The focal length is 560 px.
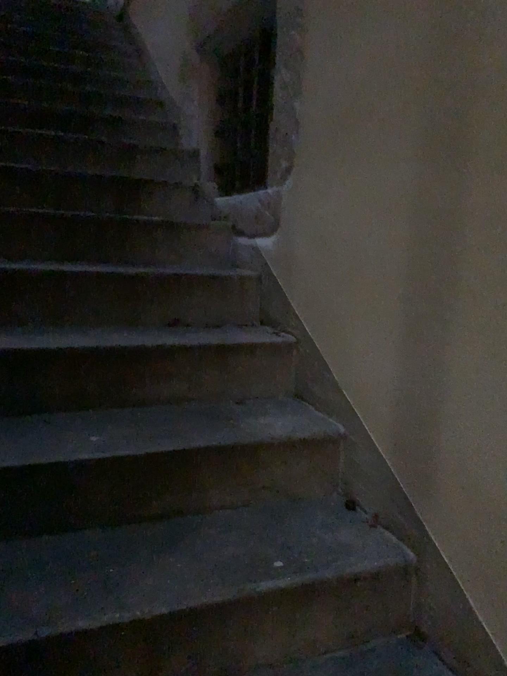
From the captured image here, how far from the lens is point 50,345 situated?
1.50 meters

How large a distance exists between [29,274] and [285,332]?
83 centimetres

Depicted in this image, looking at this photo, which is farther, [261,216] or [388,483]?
[261,216]

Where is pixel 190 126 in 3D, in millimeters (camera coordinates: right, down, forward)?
(-332, -1085, 3000)

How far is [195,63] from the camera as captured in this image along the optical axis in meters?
2.95

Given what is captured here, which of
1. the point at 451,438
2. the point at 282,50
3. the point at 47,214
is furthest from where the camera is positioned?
the point at 47,214

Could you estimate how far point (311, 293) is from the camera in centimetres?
167

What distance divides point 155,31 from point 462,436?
10.5 feet

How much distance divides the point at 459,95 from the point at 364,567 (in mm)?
967

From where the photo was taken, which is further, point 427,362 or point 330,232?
point 330,232

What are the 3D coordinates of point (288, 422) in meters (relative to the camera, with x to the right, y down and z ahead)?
(0.10, 0.25, 1.52)

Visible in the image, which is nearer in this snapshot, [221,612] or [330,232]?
[221,612]

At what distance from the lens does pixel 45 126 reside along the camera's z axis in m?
2.71

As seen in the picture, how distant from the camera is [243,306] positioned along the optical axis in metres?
1.99

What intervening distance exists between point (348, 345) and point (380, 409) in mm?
202

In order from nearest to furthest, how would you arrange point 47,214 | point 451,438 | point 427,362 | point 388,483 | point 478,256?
point 478,256
point 451,438
point 427,362
point 388,483
point 47,214

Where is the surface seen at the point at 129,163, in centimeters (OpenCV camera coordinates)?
(-56, -76, 258)

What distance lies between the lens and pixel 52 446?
1.28 m

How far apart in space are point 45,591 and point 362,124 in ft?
4.07

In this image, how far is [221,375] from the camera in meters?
1.68

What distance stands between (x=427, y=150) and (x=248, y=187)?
4.63ft

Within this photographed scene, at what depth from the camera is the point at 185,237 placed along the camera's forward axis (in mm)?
2242

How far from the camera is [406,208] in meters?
1.24
